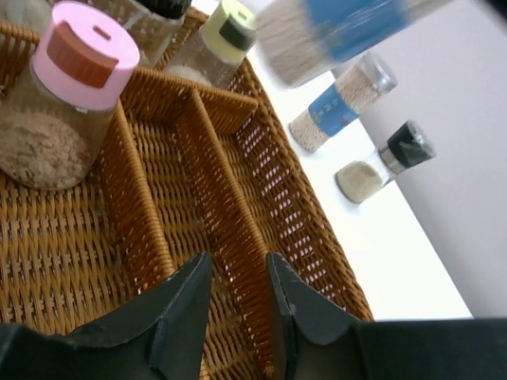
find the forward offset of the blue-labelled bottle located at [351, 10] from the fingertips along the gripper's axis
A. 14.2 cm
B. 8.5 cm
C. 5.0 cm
A
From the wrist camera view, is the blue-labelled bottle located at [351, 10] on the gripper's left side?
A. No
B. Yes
A
